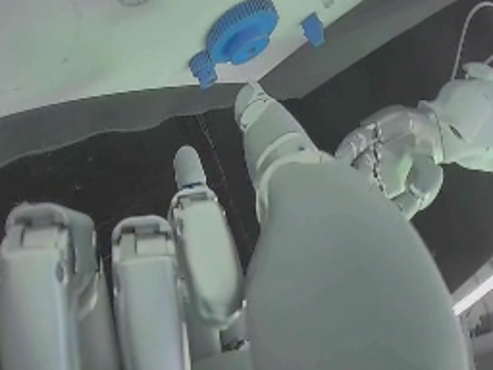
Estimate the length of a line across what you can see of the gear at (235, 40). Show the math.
Physical span ~ 5.8 cm
Edge pixels: (214, 62), (272, 3)
Apparent span = sqrt((272 - 214)**2 + (62 - 3)**2) = 83 px
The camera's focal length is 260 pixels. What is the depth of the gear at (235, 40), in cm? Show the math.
Depth = focal length * physical span / apparent span = 260 * 5.8 / 83 = 18.2 cm
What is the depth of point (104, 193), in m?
0.668
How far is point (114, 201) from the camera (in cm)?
69.0
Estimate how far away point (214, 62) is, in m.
0.197
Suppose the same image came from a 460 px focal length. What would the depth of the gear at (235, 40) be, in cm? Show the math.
Depth = focal length * physical span / apparent span = 460 * 5.8 / 83 = 32.1 cm
